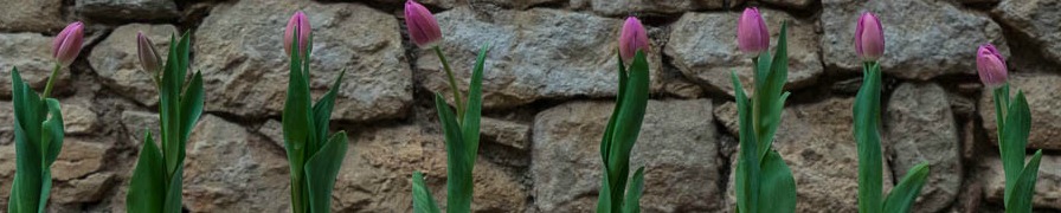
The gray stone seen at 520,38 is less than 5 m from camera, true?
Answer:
yep
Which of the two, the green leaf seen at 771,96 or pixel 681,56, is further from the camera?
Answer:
pixel 681,56
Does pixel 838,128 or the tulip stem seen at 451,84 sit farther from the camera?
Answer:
pixel 838,128
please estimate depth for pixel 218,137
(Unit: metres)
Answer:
2.88 m
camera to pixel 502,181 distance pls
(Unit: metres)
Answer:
2.91 m
